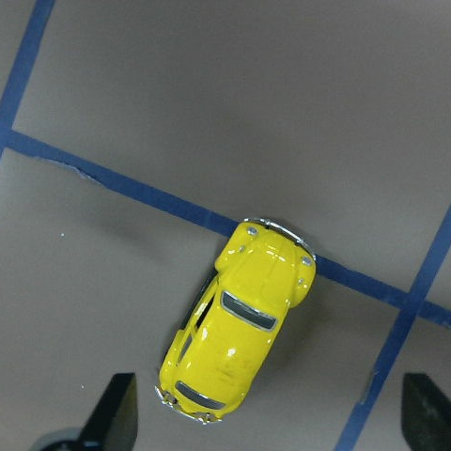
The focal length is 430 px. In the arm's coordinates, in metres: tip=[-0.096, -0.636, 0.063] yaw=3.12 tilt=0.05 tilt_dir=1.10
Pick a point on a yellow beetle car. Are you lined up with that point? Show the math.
Yellow beetle car: at (262, 276)
Going straight down, the gripper lands at: (261, 334)
Offset right in the image ~ 0.001 m
Offset up in the image ~ 0.026 m
Image right, in the arm's axes = (cos(yaw), sin(yaw)) = (cos(3.12), sin(3.12)) = (-1.000, 0.022)
Image up, in the arm's axes = (-sin(yaw), cos(yaw)) = (-0.022, -1.000)
Move = offset right * image right + offset up * image up = 0.001 * (-1.000, 0.022) + 0.026 * (-0.022, -1.000) = (-0.002, -0.026) m
Target = tip + move = (-0.096, -0.636) + (-0.002, -0.026) = (-0.098, -0.662) m
Distance to move = sqrt((-0.002)**2 + (-0.026)**2) = 0.026 m
Lined up (within 0.02 m)? 0.026 >= 0.02, so no
